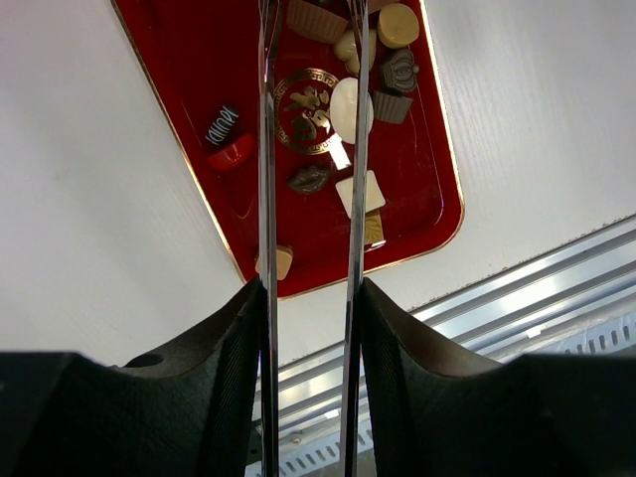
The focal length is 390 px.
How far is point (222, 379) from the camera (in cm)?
7.3
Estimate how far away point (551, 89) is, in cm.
26.4
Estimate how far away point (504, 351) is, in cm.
34.9
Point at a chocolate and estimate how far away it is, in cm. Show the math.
Location: (308, 179)
Opposite edges: (297, 191), (322, 166)
Apparent size = sqrt((322 - 297)**2 + (191 - 166)**2) = 35 px
Actual size ~ 2.4 cm
Depth = focal length * actual size / apparent size = 390 * 2.4 / 35 = 26.7 cm
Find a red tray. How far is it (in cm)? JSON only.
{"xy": [195, 45], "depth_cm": 23.9}
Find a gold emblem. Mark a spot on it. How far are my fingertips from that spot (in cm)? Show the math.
Where the fingertips would meet: at (310, 288), depth ~ 14.9 cm
Gold emblem: at (303, 94), depth ~ 25.4 cm
Forward = object depth - fingertip depth = 25.4 - 14.9 = 10.5 cm
Right of the fingertips ~ -0.7 cm
Down from the fingertips ~ -11.3 cm
Straight-line distance = sqrt(forward**2 + right**2 + down**2) = sqrt(10.5**2 + (-0.7)**2 + (-11.3)**2) = 15.4 cm
